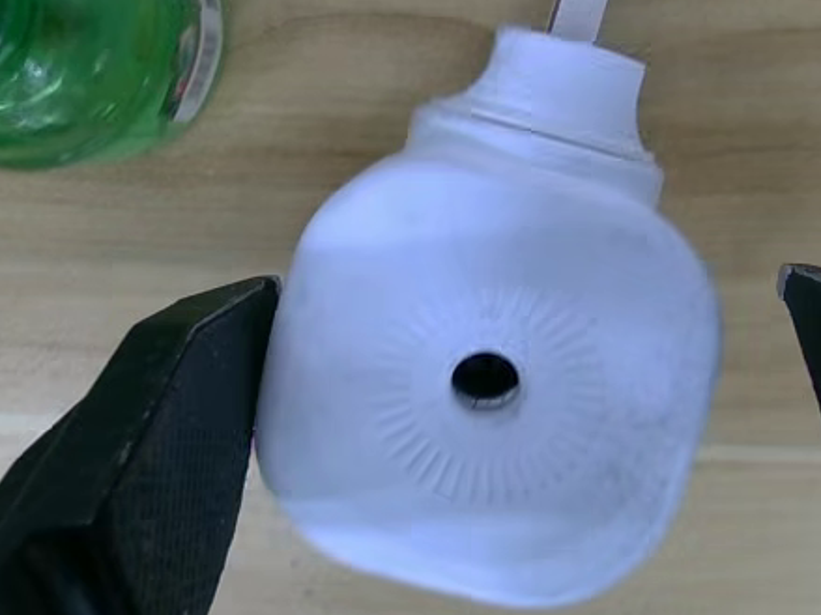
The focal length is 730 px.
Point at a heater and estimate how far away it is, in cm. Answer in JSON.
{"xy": [492, 417], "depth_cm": 8.5}
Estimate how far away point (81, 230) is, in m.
0.12
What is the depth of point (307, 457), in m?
0.09
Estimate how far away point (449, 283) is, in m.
0.08
